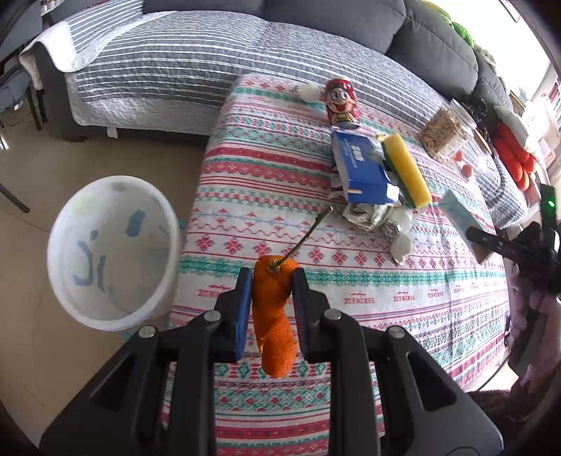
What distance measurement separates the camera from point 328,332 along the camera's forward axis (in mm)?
71

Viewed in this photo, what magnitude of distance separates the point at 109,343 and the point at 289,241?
519 millimetres

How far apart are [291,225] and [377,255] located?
4.45 inches

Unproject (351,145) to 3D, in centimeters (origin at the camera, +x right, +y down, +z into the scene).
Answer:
(9.6, -9.0, 23.6)

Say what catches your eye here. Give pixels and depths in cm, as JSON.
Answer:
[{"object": "red can", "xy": [340, 102], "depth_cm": 29.1}, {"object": "orange peel", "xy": [274, 316], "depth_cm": 11.8}, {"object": "striped cover", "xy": [175, 63], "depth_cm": 35.5}, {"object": "blue box", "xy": [361, 168], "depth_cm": 21.1}, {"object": "white trash bin", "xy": [112, 253], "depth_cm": 30.7}, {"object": "yellow sponge", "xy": [407, 168], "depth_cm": 20.9}]

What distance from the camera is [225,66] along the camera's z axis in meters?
0.369

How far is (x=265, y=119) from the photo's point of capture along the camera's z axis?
30.4cm

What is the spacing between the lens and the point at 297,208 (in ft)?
0.793

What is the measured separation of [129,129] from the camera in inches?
20.32

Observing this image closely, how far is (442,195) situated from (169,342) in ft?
1.565

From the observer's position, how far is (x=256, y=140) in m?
0.278

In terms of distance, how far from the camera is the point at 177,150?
64.1 centimetres

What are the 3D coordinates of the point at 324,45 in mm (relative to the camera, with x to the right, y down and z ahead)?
(162, -541, 486)

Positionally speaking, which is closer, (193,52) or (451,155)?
(193,52)

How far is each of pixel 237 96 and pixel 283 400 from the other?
417 mm

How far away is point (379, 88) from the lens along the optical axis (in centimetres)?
40.1

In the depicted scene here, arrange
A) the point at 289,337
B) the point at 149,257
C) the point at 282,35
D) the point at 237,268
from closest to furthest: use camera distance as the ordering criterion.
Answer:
the point at 289,337 < the point at 237,268 < the point at 149,257 < the point at 282,35

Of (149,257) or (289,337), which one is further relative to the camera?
(149,257)
